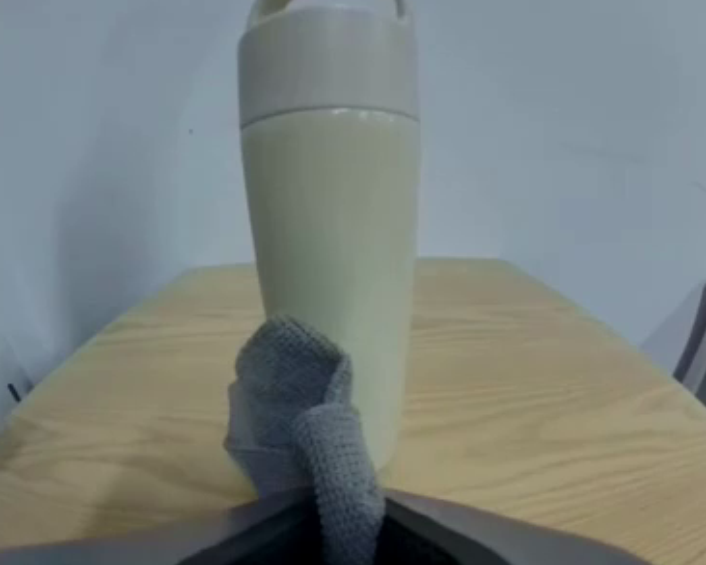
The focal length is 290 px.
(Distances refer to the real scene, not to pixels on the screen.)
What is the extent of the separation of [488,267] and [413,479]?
0.43m

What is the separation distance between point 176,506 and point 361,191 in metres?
0.16

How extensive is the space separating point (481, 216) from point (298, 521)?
539 mm

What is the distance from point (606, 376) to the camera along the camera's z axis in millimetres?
188

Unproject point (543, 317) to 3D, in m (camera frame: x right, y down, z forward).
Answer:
(0.212, 0.031, 0.293)

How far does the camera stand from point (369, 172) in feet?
0.26

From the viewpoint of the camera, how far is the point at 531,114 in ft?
1.47

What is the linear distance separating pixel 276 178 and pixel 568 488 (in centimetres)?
18.5

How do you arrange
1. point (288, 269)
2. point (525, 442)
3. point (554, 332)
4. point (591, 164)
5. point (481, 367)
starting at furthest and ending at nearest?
point (591, 164), point (554, 332), point (481, 367), point (525, 442), point (288, 269)

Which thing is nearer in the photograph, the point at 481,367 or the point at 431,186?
the point at 481,367

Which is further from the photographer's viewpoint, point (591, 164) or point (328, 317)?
point (591, 164)

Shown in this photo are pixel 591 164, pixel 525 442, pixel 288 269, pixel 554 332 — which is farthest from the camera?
pixel 591 164

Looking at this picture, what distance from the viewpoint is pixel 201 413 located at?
0.537 ft

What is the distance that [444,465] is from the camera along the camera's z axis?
126mm

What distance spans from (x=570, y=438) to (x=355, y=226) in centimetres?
17.5

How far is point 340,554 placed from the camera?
63mm

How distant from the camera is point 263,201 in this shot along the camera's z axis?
8.6cm

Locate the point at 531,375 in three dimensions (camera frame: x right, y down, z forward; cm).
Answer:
(13.8, 6.6, 19.6)

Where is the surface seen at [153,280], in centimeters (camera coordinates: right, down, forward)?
(-40.2, -1.9, 52.7)

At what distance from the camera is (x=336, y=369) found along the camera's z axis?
10.1 cm

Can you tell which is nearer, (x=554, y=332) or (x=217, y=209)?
(x=554, y=332)

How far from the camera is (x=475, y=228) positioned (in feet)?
1.68

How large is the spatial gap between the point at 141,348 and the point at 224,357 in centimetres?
10.3
